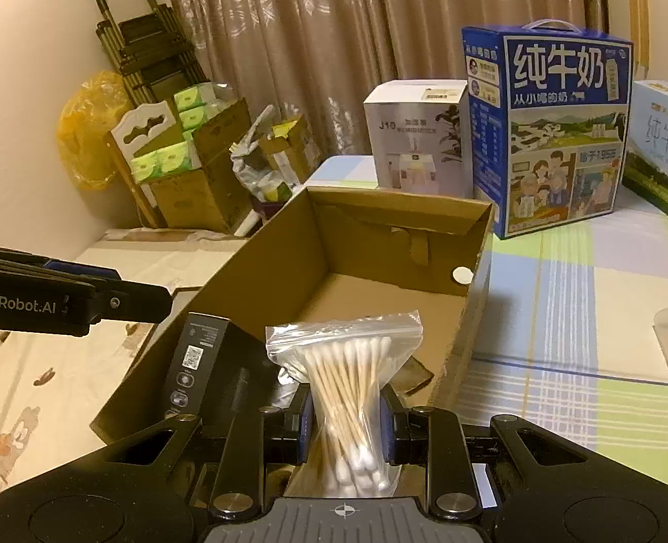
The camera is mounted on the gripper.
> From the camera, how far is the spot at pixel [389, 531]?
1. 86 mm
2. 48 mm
2. 48 mm
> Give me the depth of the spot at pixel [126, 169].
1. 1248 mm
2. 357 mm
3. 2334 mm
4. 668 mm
1. 1248 mm
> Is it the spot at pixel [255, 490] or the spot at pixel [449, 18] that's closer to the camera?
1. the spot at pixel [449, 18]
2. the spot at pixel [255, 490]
2. the spot at pixel [255, 490]
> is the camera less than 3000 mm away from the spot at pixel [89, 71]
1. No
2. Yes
2. Yes
